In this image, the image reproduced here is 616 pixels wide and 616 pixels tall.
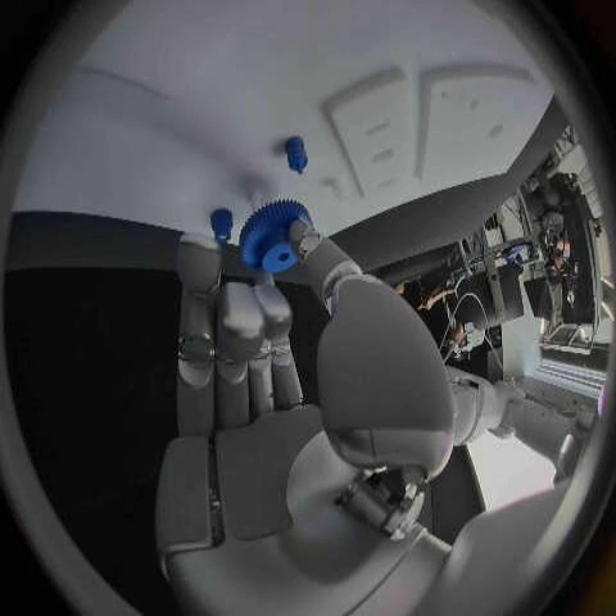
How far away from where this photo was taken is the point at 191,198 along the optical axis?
0.371 feet

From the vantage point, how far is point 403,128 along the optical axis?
0.087m

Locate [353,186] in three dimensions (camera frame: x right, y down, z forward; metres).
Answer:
(0.051, -0.098, 0.154)

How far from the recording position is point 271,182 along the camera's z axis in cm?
12.9

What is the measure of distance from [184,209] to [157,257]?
0.109 m

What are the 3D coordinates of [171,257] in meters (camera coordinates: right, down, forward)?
(-0.182, -0.056, 0.194)

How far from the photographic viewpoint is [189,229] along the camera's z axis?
0.147m

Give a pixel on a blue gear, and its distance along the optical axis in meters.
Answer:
(271,240), 0.117 meters

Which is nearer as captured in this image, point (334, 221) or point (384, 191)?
point (384, 191)

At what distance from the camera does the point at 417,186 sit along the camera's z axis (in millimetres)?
158

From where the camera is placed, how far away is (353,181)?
0.147 m

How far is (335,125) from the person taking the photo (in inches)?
3.28

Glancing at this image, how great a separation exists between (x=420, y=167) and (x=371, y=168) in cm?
5.8

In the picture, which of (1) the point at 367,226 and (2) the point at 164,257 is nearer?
(2) the point at 164,257

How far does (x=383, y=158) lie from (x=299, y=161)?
76 millimetres

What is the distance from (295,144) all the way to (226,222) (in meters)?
0.084

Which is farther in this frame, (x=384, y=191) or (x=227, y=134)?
(x=384, y=191)

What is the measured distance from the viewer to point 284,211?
110 millimetres
